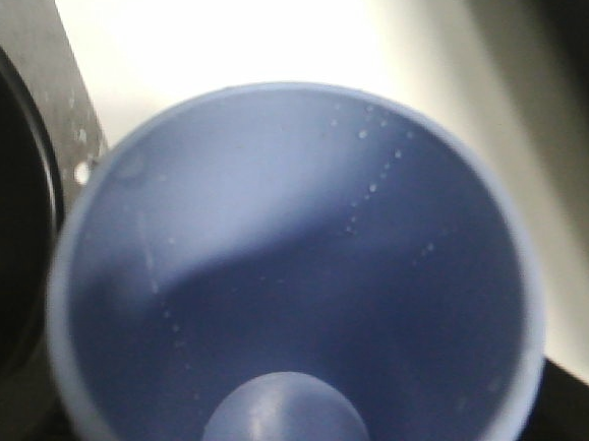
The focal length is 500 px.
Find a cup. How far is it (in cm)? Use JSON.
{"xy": [296, 269], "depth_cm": 15.1}
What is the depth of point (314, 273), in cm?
15.0
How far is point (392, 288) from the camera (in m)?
0.136
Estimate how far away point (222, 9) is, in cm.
33.7
